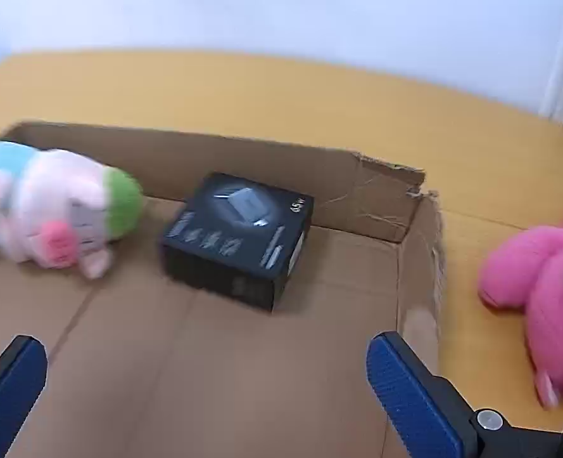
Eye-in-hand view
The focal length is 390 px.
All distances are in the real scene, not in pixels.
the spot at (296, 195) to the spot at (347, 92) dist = 36 cm
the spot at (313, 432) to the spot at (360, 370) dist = 6 cm
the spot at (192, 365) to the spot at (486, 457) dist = 24 cm
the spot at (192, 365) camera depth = 27 cm
